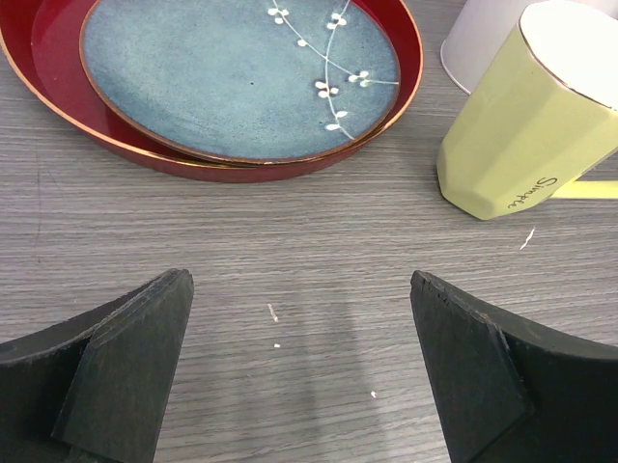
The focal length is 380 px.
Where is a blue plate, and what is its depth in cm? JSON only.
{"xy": [230, 81], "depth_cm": 26.0}
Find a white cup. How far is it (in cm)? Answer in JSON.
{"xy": [486, 21], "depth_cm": 28.9}
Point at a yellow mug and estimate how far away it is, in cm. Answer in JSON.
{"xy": [537, 124], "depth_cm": 18.0}
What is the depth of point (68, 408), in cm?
7.3
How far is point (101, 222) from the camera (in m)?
0.211
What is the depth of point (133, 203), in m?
0.220
